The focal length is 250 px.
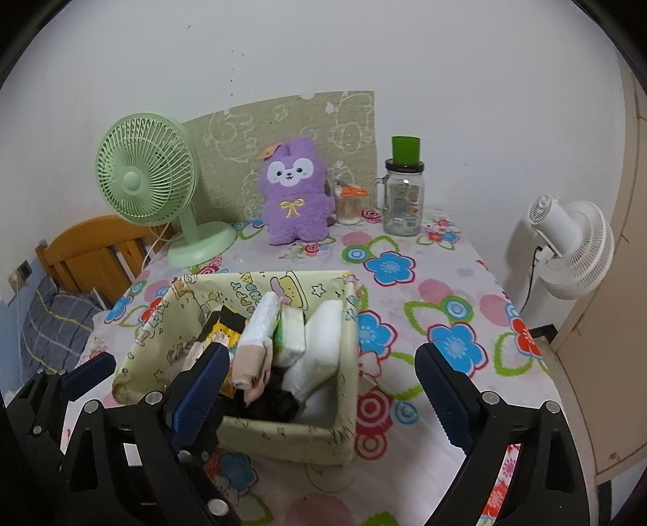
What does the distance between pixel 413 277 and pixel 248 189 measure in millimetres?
421

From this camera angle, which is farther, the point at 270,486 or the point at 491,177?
the point at 491,177

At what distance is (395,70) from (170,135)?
0.450m

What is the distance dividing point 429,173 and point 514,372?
1.536 ft

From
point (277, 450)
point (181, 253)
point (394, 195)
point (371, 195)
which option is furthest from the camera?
point (371, 195)

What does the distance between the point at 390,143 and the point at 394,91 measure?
0.405ft

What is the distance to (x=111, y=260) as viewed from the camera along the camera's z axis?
0.635 metres

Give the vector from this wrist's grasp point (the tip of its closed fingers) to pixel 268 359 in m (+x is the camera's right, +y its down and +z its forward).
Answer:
(-0.044, 0.029, 0.060)

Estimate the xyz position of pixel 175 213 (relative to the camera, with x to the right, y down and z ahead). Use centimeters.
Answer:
(-26.5, -11.6, 38.5)

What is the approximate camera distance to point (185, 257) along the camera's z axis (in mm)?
458

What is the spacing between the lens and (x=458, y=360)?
0.785 feet

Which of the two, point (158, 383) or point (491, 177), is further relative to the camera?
point (491, 177)

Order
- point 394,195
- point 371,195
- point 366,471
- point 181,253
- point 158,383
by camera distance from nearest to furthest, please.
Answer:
1. point 366,471
2. point 158,383
3. point 394,195
4. point 181,253
5. point 371,195

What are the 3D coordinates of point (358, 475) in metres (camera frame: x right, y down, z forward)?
(0.032, 0.169, 0.163)

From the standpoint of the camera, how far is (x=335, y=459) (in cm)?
15.2

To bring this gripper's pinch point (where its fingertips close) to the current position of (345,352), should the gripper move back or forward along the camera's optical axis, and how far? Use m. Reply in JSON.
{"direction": "forward", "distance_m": 0.034}

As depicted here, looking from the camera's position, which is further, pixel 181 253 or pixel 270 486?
pixel 181 253

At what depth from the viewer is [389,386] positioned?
230 mm

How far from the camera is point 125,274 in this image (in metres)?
0.703

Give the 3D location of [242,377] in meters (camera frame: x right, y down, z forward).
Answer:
(-0.060, 0.076, 0.172)

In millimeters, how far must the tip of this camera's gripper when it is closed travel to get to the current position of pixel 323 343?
51

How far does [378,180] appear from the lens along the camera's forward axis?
53.1cm

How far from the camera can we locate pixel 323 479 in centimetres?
16.2

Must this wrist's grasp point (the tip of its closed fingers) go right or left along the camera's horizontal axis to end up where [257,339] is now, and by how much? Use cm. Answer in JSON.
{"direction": "left", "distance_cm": 5.4}

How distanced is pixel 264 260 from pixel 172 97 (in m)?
0.463

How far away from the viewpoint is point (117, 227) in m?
0.554

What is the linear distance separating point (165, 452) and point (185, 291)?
0.236 m
